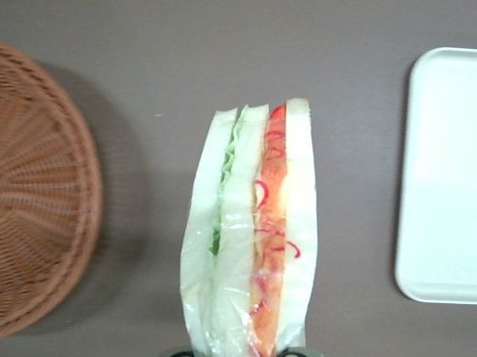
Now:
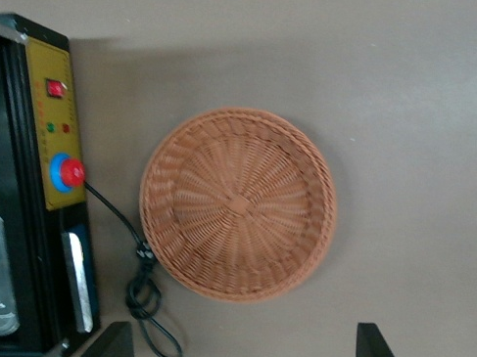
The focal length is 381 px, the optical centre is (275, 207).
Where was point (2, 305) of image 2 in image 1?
out of view
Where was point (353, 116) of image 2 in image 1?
[162, 82]
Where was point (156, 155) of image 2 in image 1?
out of view
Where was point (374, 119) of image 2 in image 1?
[193, 90]
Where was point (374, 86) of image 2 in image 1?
[197, 43]
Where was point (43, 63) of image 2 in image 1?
out of view
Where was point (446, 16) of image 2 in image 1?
out of view
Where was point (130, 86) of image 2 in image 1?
out of view
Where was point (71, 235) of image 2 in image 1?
out of view
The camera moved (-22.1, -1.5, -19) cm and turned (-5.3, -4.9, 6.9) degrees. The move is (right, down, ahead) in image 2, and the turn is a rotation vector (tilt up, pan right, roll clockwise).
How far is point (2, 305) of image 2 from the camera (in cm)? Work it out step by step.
Match in image 1: out of view, so can't triangulate
Depth ≈ 57.4 cm
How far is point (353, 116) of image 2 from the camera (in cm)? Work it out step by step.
Match in image 1: (162, 82)
Lens distortion: small
Corrected for the turn = (162, 82) rotated by (5.3, 4.9, -6.9) degrees = (177, 58)
Shift in x = 177 - 353 = -176 px
Pixels from centre = 177 - 275 = -98 px
Depth = (focal length * move right - pixels from centre * move ahead) / shift = (381 * (-22.1) - (-98) * (-19)) / (-176) = (-8420.1 - 1862) / (-176) = -10282.1 / (-176) = 58.4 cm
